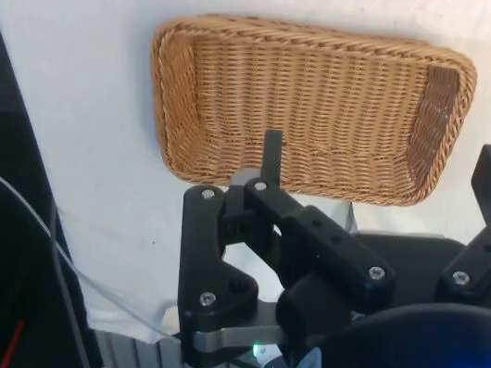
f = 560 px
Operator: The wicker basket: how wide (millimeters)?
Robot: 177
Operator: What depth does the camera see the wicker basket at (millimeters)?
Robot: 603
